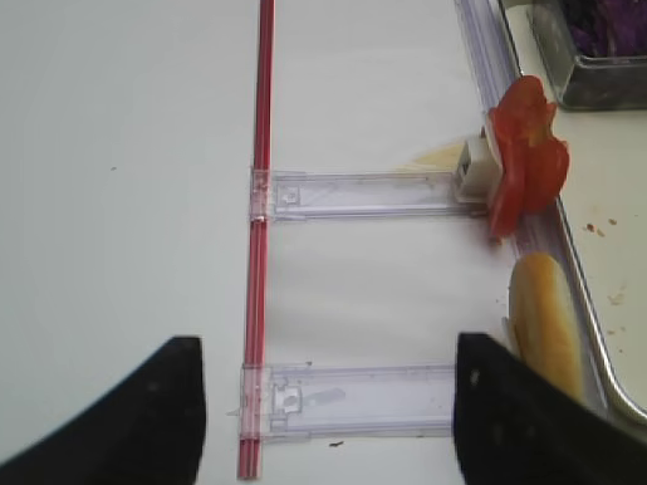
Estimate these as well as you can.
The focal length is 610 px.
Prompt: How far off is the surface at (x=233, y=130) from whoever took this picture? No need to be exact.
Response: 36 cm

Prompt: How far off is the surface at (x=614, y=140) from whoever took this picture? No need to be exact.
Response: 37 cm

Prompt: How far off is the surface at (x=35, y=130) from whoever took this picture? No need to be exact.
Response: 36 cm

